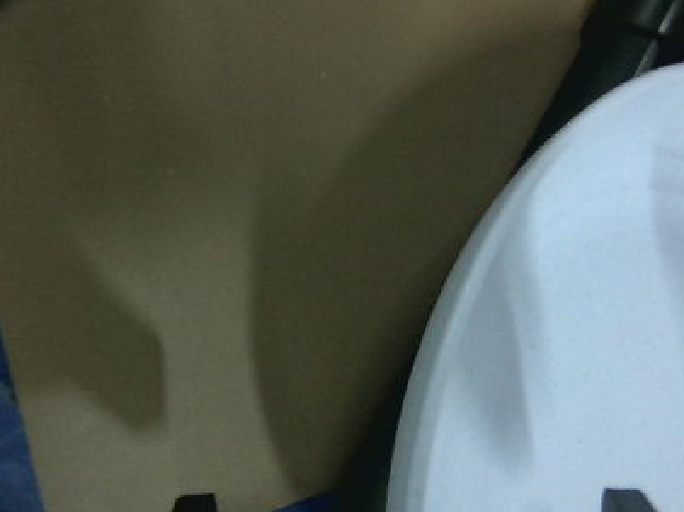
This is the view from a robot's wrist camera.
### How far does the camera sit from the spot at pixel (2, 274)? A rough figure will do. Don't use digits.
Sixteen centimetres.

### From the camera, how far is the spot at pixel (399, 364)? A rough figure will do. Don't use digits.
Twenty centimetres.

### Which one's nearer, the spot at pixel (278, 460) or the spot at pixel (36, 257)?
The spot at pixel (36, 257).

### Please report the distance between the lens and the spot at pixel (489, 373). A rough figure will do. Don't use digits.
Nineteen centimetres.

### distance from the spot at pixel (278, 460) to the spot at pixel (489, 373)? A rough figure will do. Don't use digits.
Six centimetres.

